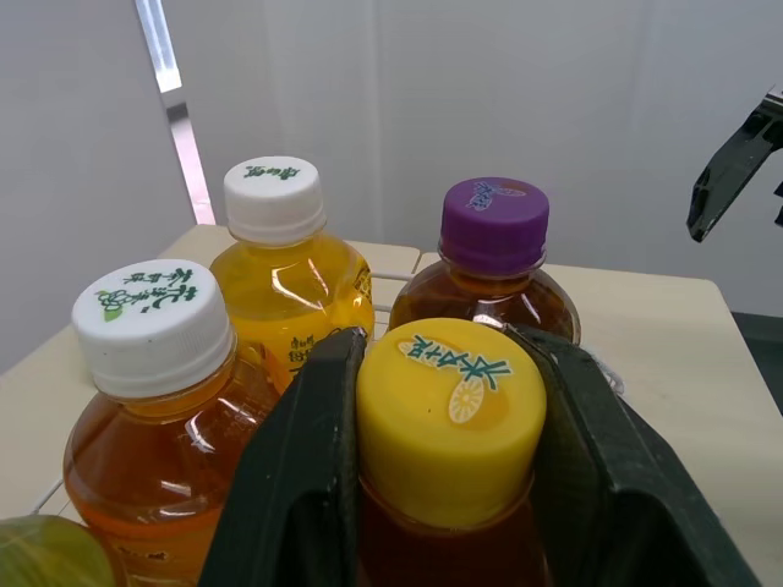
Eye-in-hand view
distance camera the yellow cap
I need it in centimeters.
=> 7.1 centimetres
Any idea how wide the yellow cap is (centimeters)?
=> 2.7 centimetres
